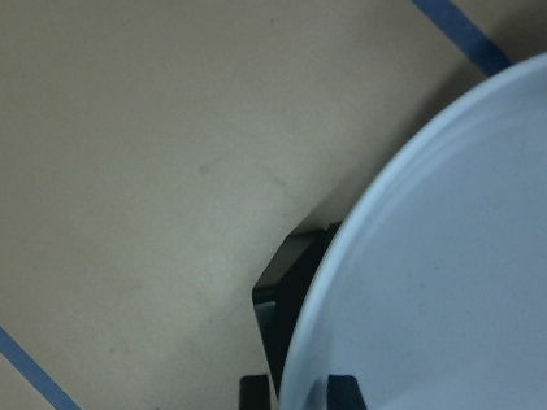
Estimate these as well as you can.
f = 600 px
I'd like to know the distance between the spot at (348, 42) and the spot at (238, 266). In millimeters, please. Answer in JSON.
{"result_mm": 100}

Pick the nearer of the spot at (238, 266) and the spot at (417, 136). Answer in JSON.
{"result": "spot at (417, 136)"}

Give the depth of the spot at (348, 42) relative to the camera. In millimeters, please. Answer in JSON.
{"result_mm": 228}

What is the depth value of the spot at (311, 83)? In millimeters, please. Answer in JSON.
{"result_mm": 233}

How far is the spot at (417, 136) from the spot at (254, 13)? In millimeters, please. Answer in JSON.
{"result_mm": 86}

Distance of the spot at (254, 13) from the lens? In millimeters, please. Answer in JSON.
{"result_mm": 232}

